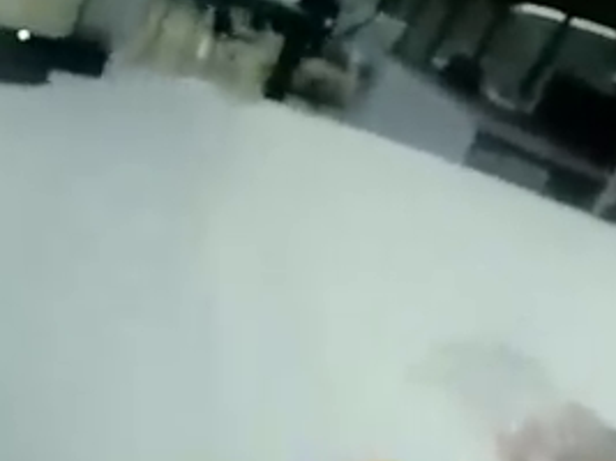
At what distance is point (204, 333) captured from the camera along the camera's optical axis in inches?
8.44

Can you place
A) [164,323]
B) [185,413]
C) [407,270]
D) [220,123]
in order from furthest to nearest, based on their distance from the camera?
[220,123], [407,270], [164,323], [185,413]

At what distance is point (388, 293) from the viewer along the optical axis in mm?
303

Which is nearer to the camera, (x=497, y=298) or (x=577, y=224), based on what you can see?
(x=497, y=298)

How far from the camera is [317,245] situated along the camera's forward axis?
12.91 inches

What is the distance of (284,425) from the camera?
182mm

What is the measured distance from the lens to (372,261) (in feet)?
1.099

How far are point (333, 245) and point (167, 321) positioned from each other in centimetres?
15.2

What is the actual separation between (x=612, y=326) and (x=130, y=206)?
1.381 ft

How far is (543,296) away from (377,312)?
0.200m

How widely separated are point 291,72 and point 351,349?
0.546 meters

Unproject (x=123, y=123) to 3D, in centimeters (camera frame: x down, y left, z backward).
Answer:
(-8.7, 16.0, -38.5)

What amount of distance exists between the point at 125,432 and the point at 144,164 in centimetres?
22.1

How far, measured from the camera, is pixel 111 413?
15.8cm

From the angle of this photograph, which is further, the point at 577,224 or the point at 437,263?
the point at 577,224

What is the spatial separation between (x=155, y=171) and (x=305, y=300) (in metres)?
0.150

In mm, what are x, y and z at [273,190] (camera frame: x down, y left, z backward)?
(-31, 28, -380)

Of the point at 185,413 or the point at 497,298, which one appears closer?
the point at 185,413

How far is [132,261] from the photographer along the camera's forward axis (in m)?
0.239

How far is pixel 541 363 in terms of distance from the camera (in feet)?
0.944

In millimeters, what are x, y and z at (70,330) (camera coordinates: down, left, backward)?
(38, 102, -184)

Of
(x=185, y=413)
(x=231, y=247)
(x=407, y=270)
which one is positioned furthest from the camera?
(x=407, y=270)

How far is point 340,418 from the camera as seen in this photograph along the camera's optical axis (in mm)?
195
